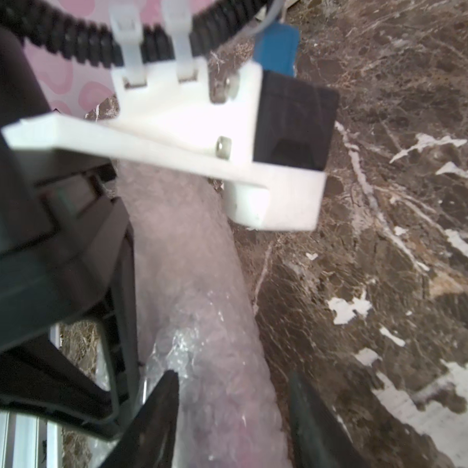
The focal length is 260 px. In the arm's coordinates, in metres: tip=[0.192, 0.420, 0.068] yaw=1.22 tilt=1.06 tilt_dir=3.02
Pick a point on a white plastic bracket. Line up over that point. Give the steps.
White plastic bracket: pixel (183, 133)
Where the gripper would land: (239, 385)
Gap right in the picture ≈ 0.005 m (measured parallel to the ground, though from here the point appears left of the landing spot)
Gap up in the picture ≈ 0.062 m
Picture right, in the arm's axes = (cos(yaw), sin(yaw)) = (cos(1.22), sin(1.22)) = (0.344, 0.939)
Picture up, in the arm's axes = (-sin(yaw), cos(yaw)) = (-0.939, 0.344)
Move = gap right · picture right + gap up · picture up = 0.005 · (0.344, 0.939) + 0.062 · (-0.939, 0.344) = (-0.056, 0.026) m
Target = tip + move = (0.192, 0.420) + (-0.056, 0.026) = (0.136, 0.446) m
Distance to move = √((-0.056)² + 0.026²) = 0.062 m
Already lined up (within 0.02 m)? 0.062 ≥ 0.02, so no
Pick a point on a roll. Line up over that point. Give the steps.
Roll: pixel (204, 325)
Where the gripper would land: (239, 385)
Gap right in the picture ≈ -0.016 m
Gap up in the picture ≈ 0.022 m
Picture right, in the arm's axes = (cos(yaw), sin(yaw)) = (cos(1.22), sin(1.22)) = (0.344, 0.939)
Picture up, in the arm's axes = (-sin(yaw), cos(yaw)) = (-0.939, 0.344)
Move = gap right · picture right + gap up · picture up = -0.016 · (0.344, 0.939) + 0.022 · (-0.939, 0.344) = (-0.026, -0.007) m
Target = tip + move = (0.192, 0.420) + (-0.026, -0.007) = (0.166, 0.413) m
Distance to move = √((-0.026)² + (-0.007)²) = 0.027 m
Already lined up (within 0.02 m)? 0.027 ≥ 0.02, so no
